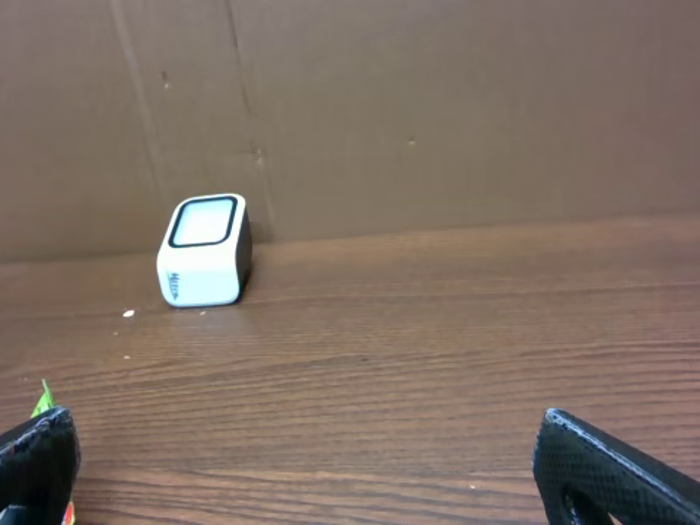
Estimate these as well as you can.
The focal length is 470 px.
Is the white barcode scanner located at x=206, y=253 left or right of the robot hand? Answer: Left!
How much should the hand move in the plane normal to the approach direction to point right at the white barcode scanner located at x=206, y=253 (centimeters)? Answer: The gripper should go 11 cm left and 13 cm down.
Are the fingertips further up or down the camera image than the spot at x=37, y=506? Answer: The fingertips are further up in the camera image.
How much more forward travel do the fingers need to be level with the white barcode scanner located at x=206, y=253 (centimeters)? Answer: Close to 39 cm.
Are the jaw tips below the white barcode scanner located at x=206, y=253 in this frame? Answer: Yes.
